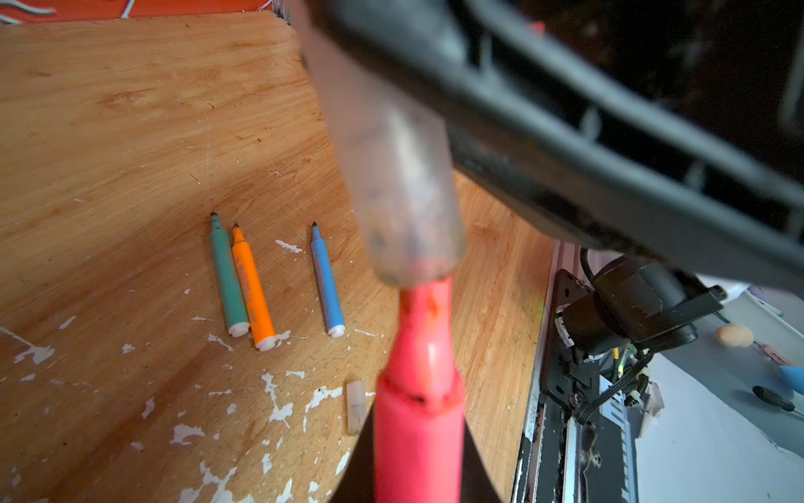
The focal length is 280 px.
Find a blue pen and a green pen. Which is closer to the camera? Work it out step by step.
Blue pen: pixel (333, 317), depth ~ 25.9 cm
Green pen: pixel (235, 313), depth ~ 23.1 cm
Depths: 23.1 < 25.9
Answer: green pen
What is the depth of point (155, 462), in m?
0.18
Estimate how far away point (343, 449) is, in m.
0.22
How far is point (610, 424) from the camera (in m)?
0.32
